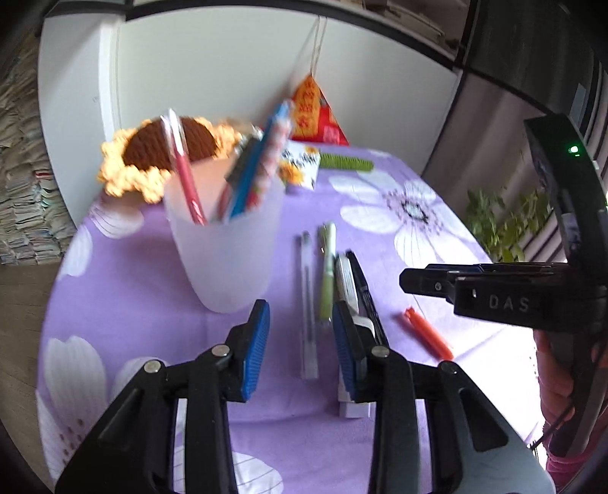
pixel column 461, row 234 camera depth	0.32 meters
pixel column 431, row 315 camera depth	0.21 meters
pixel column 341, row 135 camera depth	0.47 meters
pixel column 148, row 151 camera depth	0.21 meters
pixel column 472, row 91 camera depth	0.55 meters
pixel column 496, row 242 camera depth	0.47 meters
